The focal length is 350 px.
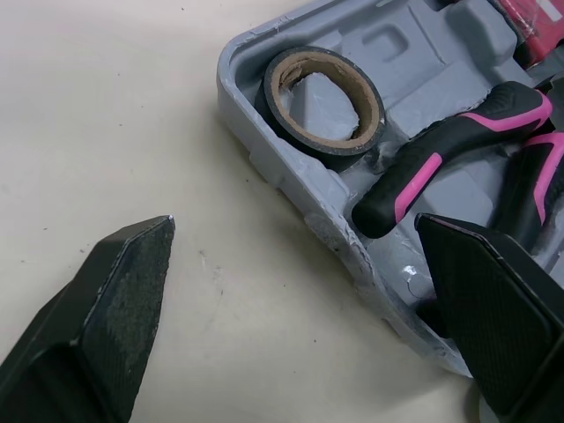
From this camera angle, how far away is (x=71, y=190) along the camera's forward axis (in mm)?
103

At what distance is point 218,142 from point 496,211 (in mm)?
107

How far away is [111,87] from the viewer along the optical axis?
11.7 cm

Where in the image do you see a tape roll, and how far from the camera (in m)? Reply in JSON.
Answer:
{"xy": [322, 96], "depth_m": 0.111}

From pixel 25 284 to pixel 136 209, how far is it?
0.035 m

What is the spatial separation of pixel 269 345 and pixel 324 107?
7.6 centimetres

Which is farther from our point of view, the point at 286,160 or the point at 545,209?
the point at 545,209

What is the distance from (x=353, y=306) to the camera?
0.366 feet

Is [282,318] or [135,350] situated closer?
[135,350]

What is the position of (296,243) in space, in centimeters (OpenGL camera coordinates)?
(0.5, -1.1, -11.4)

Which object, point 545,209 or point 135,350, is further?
point 545,209

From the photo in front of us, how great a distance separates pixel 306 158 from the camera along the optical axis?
0.316 feet

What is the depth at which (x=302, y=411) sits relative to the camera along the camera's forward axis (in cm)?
9.9

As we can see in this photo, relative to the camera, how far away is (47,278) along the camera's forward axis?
0.308 ft

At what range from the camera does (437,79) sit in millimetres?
136

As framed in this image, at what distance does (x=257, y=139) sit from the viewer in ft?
0.321

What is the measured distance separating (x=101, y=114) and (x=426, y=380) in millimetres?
136

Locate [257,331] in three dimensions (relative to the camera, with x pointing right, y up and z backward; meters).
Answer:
(-0.007, -0.036, -0.103)
